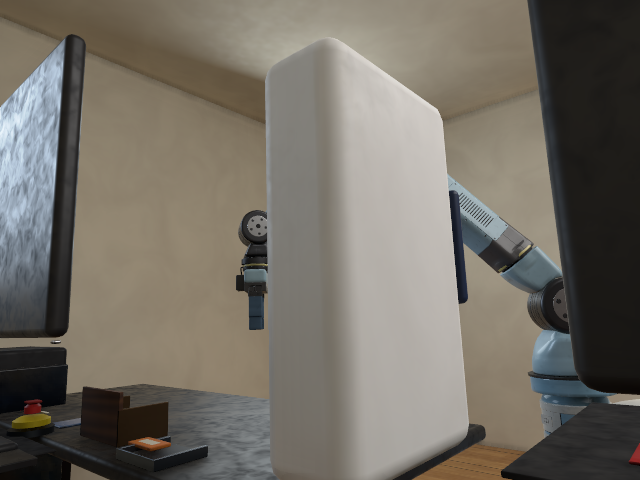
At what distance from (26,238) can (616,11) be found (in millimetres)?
883

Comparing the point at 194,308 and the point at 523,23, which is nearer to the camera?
the point at 523,23

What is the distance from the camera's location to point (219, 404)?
1.52m

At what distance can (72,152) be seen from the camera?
75.4 centimetres

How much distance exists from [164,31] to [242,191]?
52.37 inches

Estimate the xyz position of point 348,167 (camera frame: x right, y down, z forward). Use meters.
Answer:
(0.032, -0.081, 0.507)

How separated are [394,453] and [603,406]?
0.57 m

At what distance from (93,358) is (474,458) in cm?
259.9

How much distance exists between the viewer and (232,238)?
3532 mm

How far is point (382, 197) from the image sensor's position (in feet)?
1.80

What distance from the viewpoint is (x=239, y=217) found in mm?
3616

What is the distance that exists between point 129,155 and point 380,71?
275.0 cm

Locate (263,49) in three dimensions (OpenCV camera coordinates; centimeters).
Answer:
(-36.0, -121.5, 290.1)

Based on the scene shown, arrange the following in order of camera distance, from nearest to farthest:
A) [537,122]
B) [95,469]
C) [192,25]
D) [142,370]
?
[95,469]
[192,25]
[142,370]
[537,122]

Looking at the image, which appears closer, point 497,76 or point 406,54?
point 406,54

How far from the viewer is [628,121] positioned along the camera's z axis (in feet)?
0.75

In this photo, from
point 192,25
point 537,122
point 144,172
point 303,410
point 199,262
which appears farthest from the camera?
point 537,122

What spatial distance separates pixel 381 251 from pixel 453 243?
22.0 cm

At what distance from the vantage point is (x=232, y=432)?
111.7 centimetres

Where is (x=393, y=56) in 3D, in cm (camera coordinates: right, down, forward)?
(48.9, -122.1, 302.7)

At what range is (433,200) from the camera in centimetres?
65.4

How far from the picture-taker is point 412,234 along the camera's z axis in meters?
0.59

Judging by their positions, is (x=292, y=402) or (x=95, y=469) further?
(x=95, y=469)
